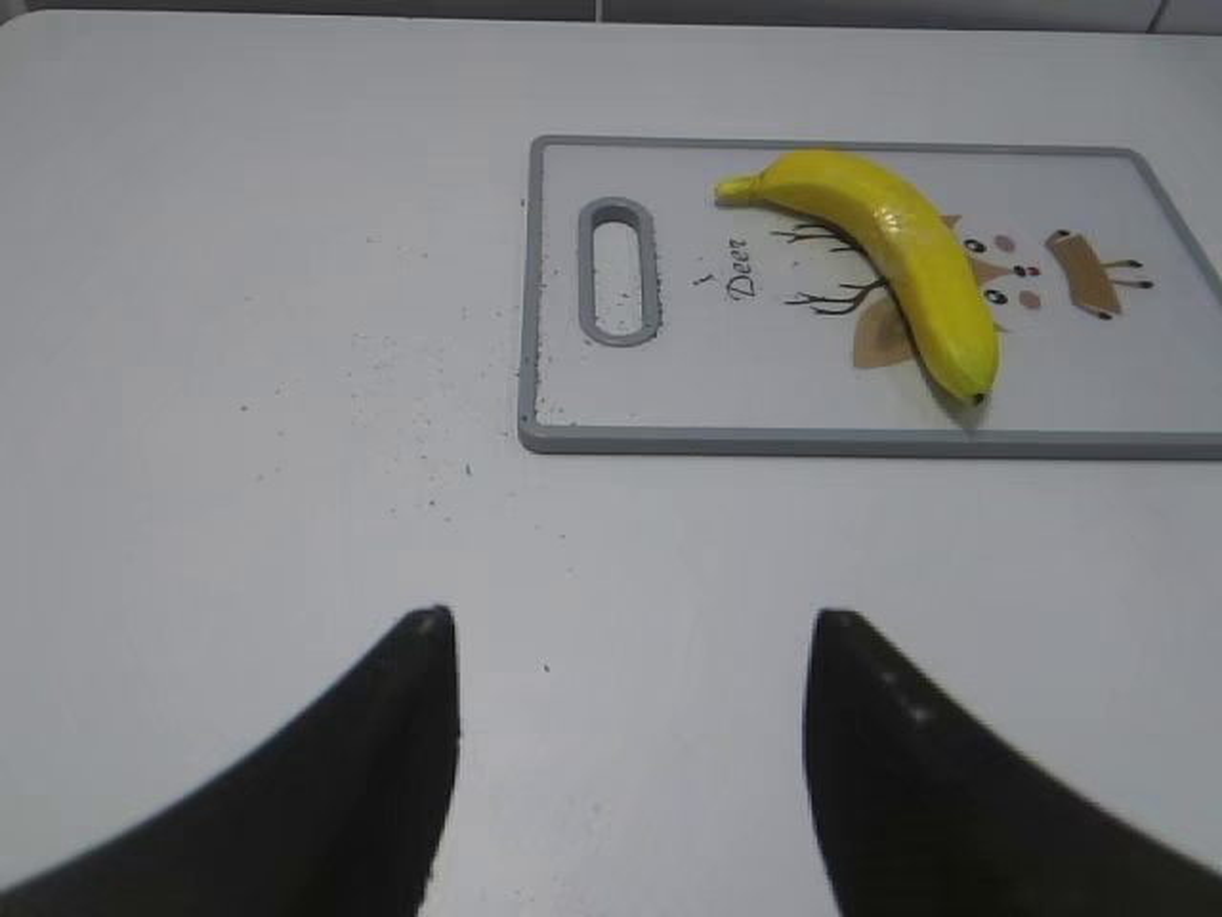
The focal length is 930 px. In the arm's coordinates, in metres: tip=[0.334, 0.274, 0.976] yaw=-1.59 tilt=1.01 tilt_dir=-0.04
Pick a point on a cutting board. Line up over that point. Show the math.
Cutting board: pixel (1127, 392)
Going straight down, the gripper lands: below the image
Offset right in the image ≈ 0.241 m
Offset up in the image ≈ 0.236 m
Image right, in the arm's axes = (cos(yaw), sin(yaw)) = (cos(-1.59), sin(-1.59)) = (-0.019, -1.000)
Image up, in the arm's axes = (-sin(yaw), cos(yaw)) = (1.000, -0.019)
Move = offset right × image right + offset up × image up = 0.241 × (-0.019, -1.000) + 0.236 × (1.000, -0.019) = (0.231, -0.245) m
Target = tip + move = (0.334, 0.274) + (0.231, -0.245) = (0.565, 0.029) m
Distance to move = √(0.231² + (-0.245)²) = 0.337 m
Lined up to begin with (within 0.02 m)? 0.337 ≥ 0.02, so no
